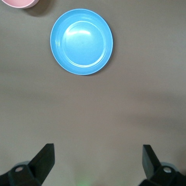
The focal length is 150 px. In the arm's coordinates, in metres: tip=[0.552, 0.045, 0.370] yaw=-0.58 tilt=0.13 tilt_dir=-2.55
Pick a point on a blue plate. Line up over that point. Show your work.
Blue plate: pixel (81, 41)
Where the gripper would land: (110, 85)
Gap right in the image: about -0.095 m
Gap up in the image: about 0.148 m
Image right, in the arm's axes = (cos(yaw), sin(yaw)) = (cos(-0.58), sin(-0.58)) = (0.836, -0.548)
Image up, in the arm's axes = (-sin(yaw), cos(yaw)) = (0.548, 0.836)
Move = gap right * image right + gap up * image up = -0.095 * (0.836, -0.548) + 0.148 * (0.548, 0.836) = (0.002, 0.176) m
New position = tip + move = (0.552, 0.045) + (0.002, 0.176) = (0.554, 0.221) m
Length of the move = sqrt(0.002^2 + 0.176^2) = 0.176 m
Lined up to begin with (within 0.02 m)? 0.176 >= 0.02, so no
